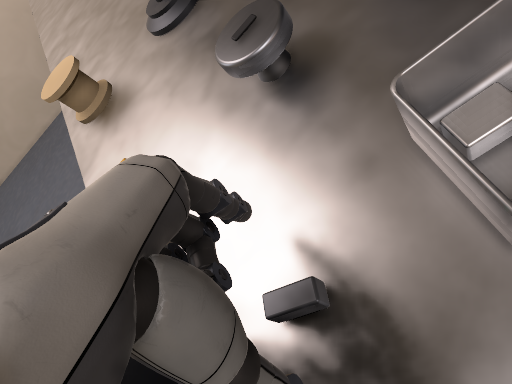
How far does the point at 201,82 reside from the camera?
386mm

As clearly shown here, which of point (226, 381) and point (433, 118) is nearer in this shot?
point (226, 381)

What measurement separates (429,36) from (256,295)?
0.692 feet

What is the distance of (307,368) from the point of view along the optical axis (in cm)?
19.9

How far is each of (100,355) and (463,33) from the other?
7.95 inches

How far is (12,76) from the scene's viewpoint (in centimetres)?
305.3

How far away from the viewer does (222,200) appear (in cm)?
17.9

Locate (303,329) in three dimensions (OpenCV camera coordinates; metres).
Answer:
(0.028, 0.080, 0.209)

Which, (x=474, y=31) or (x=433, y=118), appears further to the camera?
(x=433, y=118)

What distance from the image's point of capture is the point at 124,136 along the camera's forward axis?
435mm

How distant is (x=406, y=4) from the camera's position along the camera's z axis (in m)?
0.268

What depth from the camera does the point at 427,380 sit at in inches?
6.53

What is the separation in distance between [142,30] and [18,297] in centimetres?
56.0

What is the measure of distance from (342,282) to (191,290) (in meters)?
0.131

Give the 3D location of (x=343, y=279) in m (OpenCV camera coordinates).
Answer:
(0.051, 0.051, 0.208)

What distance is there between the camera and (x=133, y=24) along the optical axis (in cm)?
57.7

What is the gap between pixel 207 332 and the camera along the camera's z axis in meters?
0.099

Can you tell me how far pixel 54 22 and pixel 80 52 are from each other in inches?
13.00

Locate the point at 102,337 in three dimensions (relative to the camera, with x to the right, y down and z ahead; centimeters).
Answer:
(-3.2, 3.0, 7.4)

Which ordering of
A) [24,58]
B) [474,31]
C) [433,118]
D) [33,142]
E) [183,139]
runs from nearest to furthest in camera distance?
[474,31] → [433,118] → [183,139] → [24,58] → [33,142]

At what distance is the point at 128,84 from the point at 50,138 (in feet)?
10.693

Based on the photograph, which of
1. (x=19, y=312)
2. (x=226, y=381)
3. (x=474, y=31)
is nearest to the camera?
(x=19, y=312)

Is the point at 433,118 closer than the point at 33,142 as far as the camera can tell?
Yes
